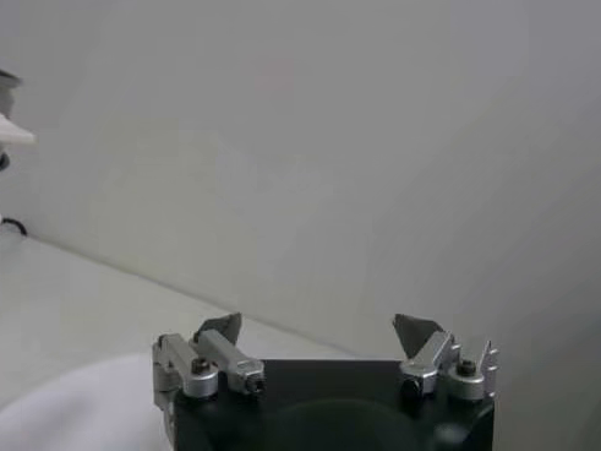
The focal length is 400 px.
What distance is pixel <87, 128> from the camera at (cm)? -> 55.0 cm from the camera.
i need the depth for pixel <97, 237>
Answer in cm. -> It's roughly 57.4 cm from the lens.
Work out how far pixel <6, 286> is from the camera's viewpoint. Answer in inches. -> Depth: 17.4 in.
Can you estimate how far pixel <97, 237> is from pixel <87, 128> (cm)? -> ~15.3 cm
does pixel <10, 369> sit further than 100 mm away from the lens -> Yes
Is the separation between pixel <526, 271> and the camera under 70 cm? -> Yes
